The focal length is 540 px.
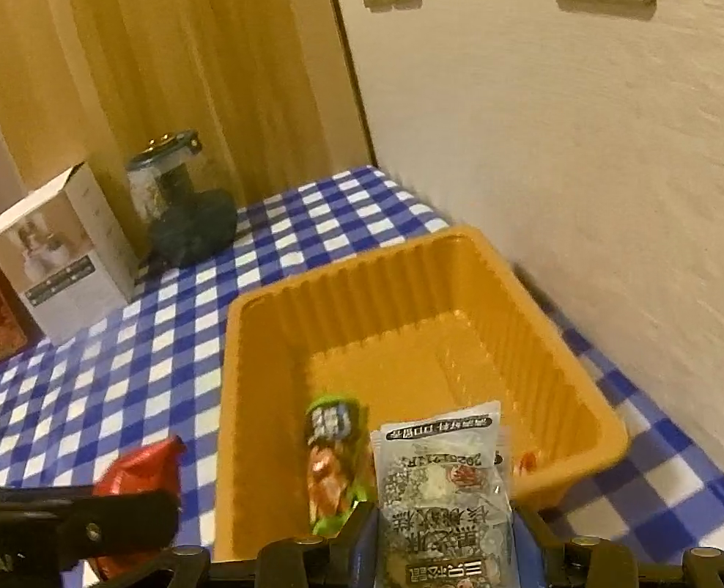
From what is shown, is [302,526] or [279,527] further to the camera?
[302,526]

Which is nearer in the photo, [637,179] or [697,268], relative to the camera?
[697,268]

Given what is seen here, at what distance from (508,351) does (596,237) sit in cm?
9.8

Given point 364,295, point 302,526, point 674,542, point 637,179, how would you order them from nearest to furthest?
point 674,542 → point 637,179 → point 302,526 → point 364,295

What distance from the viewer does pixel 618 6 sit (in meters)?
0.231

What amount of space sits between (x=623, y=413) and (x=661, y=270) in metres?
0.102

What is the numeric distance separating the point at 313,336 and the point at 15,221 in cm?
43.8

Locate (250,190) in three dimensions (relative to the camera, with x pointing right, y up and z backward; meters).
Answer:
(-0.170, 0.159, -0.812)

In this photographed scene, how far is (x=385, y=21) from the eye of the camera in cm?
57.4

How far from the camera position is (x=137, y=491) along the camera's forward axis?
0.541 feet

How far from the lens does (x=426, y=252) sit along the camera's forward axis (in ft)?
1.476

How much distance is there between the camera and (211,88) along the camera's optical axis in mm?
726

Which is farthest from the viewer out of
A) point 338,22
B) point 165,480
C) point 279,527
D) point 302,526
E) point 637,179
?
point 338,22

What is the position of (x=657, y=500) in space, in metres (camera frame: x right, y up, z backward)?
(0.165, -0.113, -0.260)

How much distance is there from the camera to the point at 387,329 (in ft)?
1.528

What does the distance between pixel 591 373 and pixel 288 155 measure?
587 mm

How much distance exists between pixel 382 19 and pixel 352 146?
265 mm

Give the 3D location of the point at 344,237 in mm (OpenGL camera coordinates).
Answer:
(-21, 67, -649)

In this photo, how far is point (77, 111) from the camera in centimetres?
67.6

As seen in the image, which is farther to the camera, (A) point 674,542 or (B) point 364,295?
(B) point 364,295

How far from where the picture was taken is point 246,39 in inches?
27.89

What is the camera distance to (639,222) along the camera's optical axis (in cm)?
28.6

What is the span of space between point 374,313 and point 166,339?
0.256m
